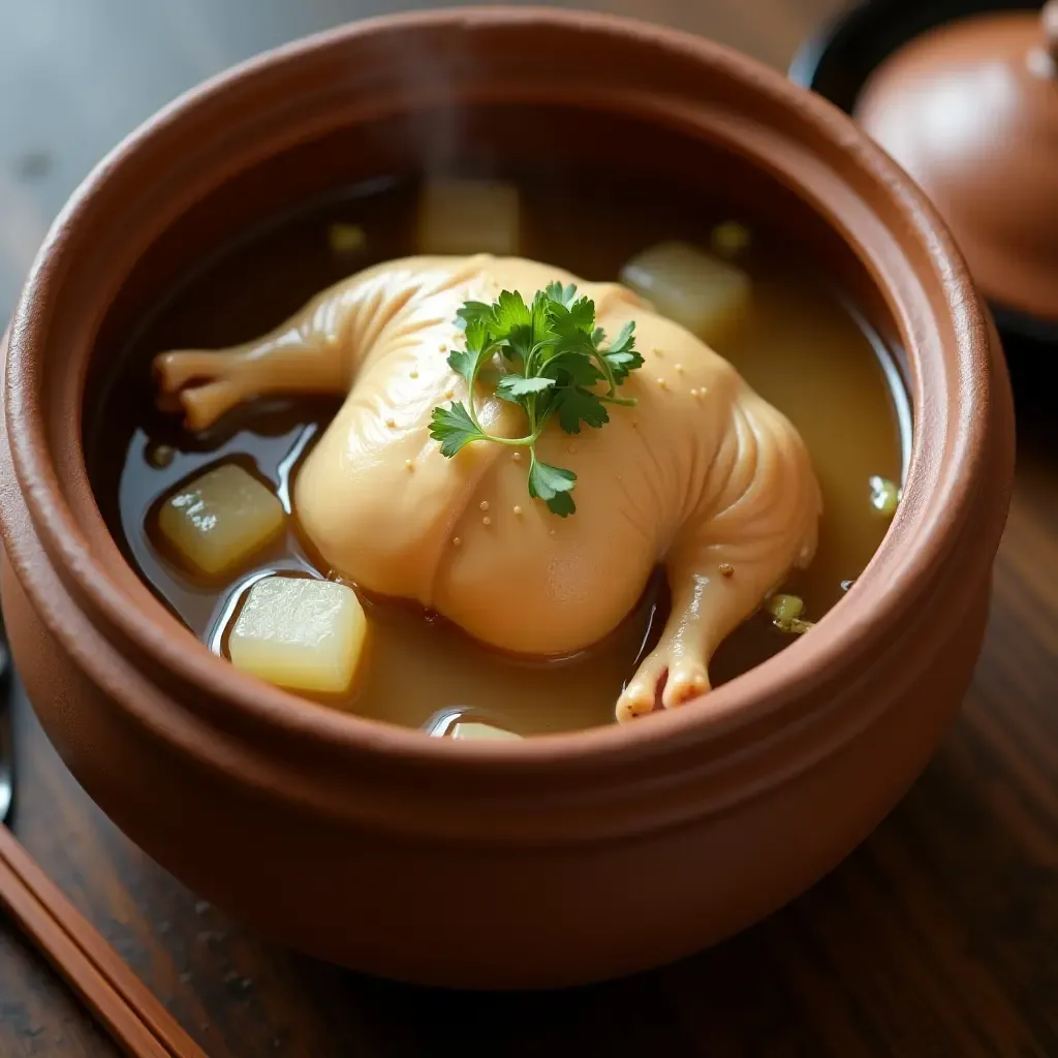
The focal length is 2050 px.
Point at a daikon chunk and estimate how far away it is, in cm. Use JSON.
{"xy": [300, 633], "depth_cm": 53.6}
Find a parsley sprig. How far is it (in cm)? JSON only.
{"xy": [537, 376], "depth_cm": 53.0}
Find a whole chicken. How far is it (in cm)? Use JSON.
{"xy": [477, 498], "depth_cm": 53.0}
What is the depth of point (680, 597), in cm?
54.9
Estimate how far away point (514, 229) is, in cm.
63.7
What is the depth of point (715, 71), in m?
0.590
